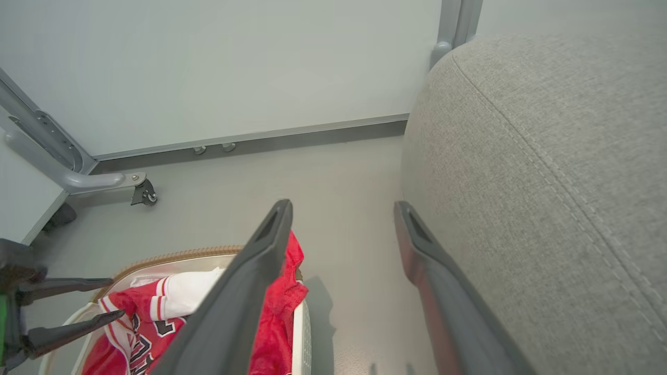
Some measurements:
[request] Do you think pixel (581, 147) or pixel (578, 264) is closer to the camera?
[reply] pixel (578, 264)
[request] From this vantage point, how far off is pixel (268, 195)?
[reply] 63.2 cm
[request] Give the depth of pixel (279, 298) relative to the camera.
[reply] 28.7 cm
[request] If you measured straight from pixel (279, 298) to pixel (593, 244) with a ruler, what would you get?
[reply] 26.8 cm
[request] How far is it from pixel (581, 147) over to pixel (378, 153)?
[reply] 53.7 cm
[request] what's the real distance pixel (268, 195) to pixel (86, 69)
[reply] 48.8 cm
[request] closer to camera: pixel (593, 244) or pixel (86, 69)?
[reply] pixel (593, 244)
